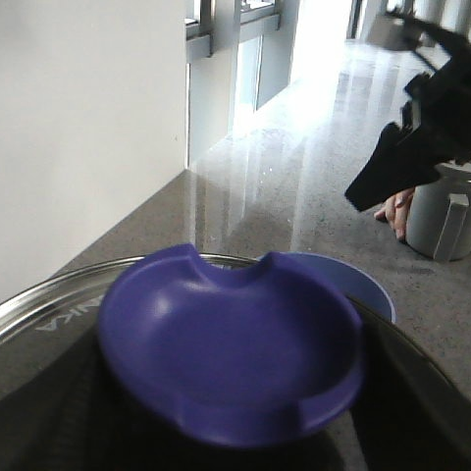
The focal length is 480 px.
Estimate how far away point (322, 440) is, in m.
0.125
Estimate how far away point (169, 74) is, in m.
0.684
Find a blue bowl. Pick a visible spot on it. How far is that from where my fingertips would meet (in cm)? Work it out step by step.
Where the fingertips would meet: at (239, 353), depth ≈ 11.6 cm
Blue bowl: at (245, 355), depth ≈ 10.8 cm
Ahead = object depth − fingertip depth = 10.8 − 11.6 = -0.8 cm
Right of the fingertips ≈ 0.1 cm
Down from the fingertips ≈ -0.2 cm
Straight-line distance = √(ahead² + right² + down²) = √((-0.8)² + 0.1² + (-0.2)²) = 0.8 cm
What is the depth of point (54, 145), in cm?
48.8
